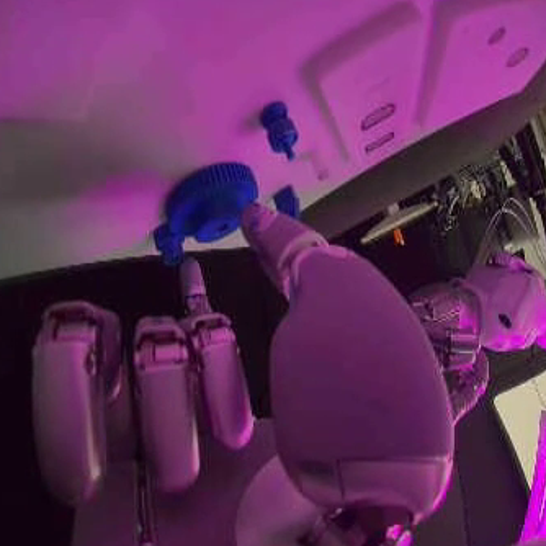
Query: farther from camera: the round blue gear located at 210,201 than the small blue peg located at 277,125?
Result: Yes.
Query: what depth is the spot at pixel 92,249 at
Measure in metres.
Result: 0.114 m.
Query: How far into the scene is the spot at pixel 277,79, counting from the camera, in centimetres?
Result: 7.8 cm.
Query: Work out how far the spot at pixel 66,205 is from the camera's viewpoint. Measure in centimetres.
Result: 7.1 cm.
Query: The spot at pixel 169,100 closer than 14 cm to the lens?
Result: Yes.
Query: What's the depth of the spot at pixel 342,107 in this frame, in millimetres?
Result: 99 mm.
